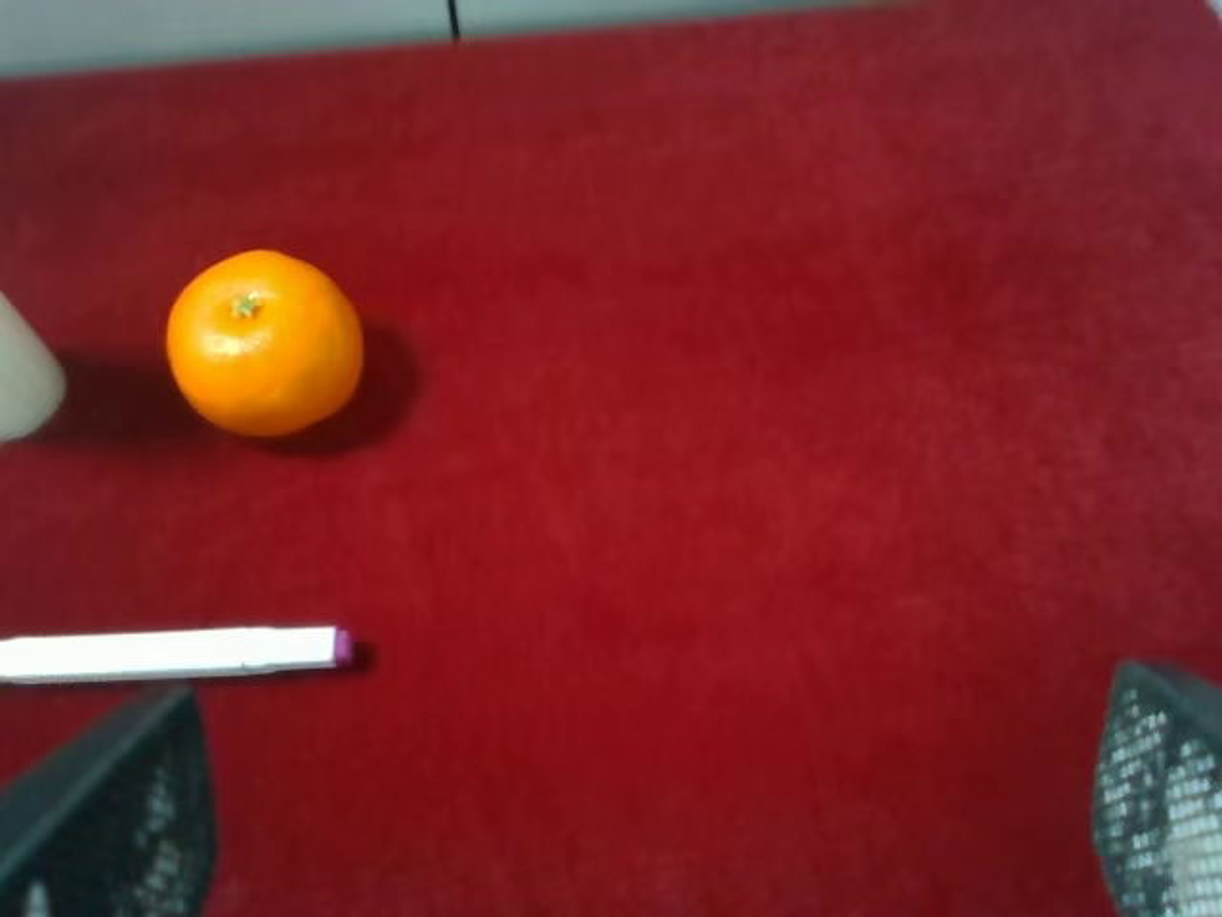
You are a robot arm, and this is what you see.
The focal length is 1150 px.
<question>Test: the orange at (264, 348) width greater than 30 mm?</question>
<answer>yep</answer>
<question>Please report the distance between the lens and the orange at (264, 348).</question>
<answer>approximately 44.1 cm</answer>
